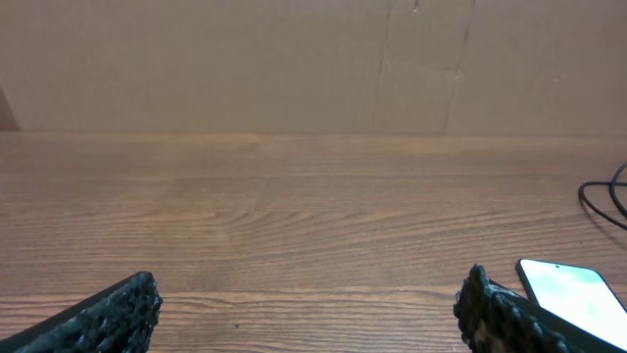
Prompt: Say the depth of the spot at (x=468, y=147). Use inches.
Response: ~23.4 inches.

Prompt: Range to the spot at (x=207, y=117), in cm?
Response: ~60.6 centimeters.

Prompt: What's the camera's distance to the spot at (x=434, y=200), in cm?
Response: ~44.0 centimeters.

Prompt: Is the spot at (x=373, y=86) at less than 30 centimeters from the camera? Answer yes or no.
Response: No.

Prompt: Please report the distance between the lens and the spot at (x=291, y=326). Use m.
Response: ~0.270 meters.

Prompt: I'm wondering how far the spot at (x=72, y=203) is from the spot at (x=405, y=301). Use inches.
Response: ~16.7 inches.

